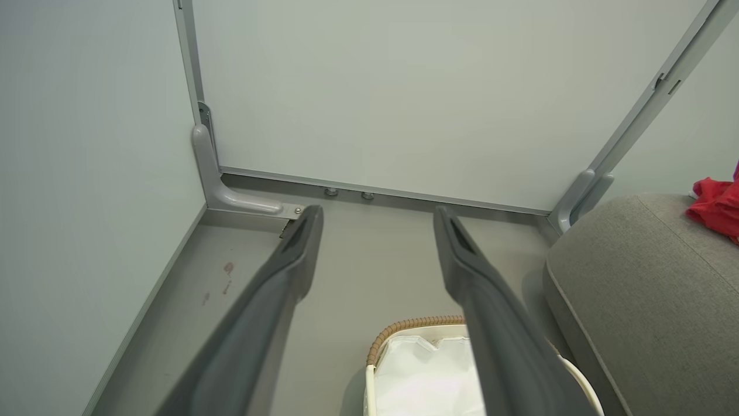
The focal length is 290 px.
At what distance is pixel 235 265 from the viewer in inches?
23.17

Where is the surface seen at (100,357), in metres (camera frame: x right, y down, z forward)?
(-0.325, 0.182, 0.330)

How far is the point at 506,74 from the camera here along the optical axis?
1.871 ft

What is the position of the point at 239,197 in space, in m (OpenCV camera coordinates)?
(-0.274, -0.023, 0.596)

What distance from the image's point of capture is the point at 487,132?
2.148ft

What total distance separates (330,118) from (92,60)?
0.406 meters

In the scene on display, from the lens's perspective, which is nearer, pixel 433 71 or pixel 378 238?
pixel 433 71

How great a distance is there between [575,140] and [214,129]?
0.852 meters

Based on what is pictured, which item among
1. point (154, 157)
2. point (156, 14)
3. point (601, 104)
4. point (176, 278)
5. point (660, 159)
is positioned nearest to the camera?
point (156, 14)

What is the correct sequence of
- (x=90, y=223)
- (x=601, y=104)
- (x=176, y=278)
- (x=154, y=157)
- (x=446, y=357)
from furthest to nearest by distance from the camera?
(x=601, y=104) → (x=176, y=278) → (x=446, y=357) → (x=154, y=157) → (x=90, y=223)

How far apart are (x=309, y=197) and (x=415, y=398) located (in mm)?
538

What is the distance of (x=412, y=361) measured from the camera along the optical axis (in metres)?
0.428

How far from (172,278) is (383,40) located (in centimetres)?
60.7

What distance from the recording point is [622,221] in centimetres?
47.0

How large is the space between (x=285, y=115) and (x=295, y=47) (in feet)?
0.458

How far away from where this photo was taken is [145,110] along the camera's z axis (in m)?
0.353

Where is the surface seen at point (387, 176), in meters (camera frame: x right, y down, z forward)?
(0.046, -0.083, 0.725)

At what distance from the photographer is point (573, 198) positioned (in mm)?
783

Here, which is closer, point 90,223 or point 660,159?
point 90,223

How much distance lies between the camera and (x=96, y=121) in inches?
10.98

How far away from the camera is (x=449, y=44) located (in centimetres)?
52.8

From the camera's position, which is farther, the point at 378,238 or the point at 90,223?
the point at 378,238

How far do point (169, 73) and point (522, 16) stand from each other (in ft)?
1.970
